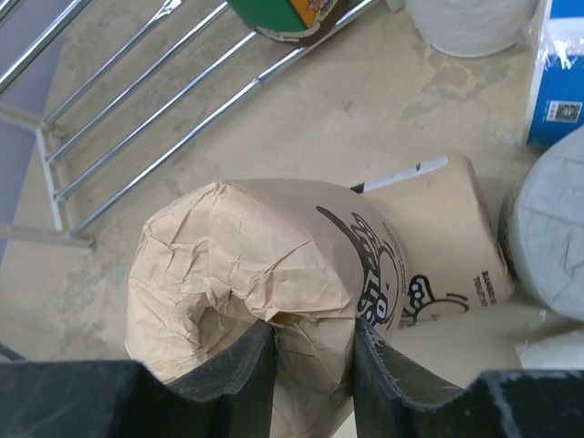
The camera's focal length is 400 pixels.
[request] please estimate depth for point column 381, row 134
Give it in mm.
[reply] 352 mm.
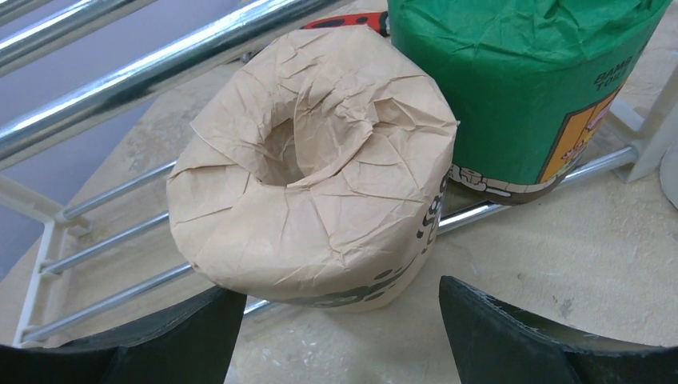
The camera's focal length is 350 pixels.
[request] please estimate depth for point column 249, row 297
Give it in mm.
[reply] 258 mm.
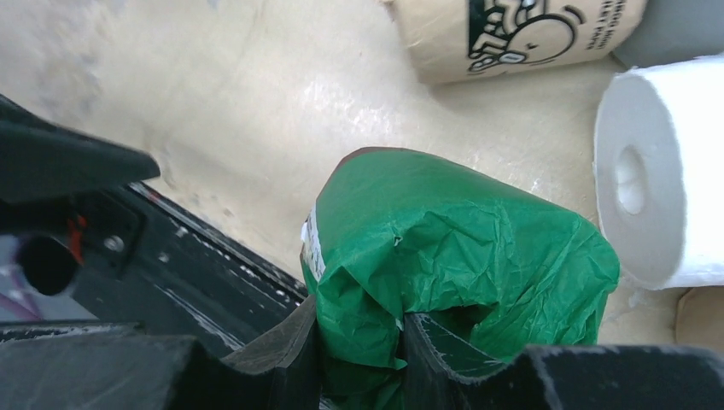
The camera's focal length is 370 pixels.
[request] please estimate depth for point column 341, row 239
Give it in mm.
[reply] 122 mm.
